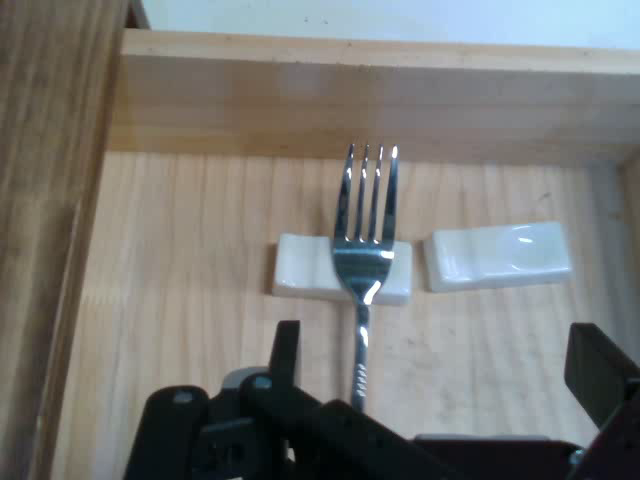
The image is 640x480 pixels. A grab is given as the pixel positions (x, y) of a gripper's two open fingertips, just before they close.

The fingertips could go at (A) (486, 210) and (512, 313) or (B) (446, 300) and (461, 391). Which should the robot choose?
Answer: A

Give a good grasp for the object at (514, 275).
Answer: [[483, 216], [503, 306]]

